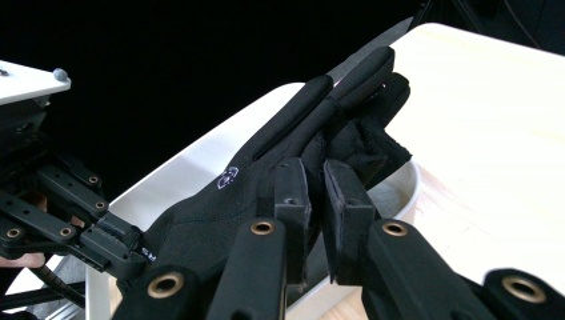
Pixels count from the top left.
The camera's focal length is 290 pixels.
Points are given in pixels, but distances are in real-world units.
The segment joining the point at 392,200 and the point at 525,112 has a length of 20.3 centimetres.
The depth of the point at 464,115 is 33.2 centimetres.
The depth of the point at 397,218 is 18.9 centimetres.
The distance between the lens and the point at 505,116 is 31.2 centimetres.
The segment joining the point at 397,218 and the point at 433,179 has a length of 13.6 centimetres.
